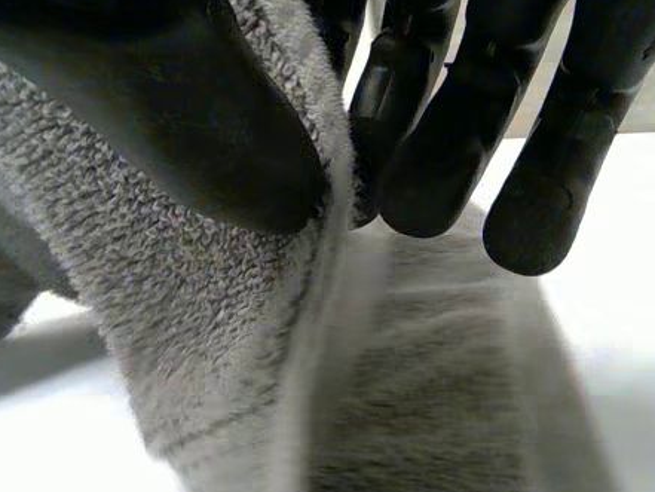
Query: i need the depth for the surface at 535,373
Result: The camera is 0.278 meters from the surface at 535,373.
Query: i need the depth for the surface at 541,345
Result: The camera is 0.295 meters from the surface at 541,345.
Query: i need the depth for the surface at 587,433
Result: The camera is 0.241 meters from the surface at 587,433.
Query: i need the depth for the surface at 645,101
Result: The camera is 0.593 meters from the surface at 645,101.
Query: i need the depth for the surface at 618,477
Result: The camera is 0.219 meters from the surface at 618,477.
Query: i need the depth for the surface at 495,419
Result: The camera is 0.260 meters from the surface at 495,419.
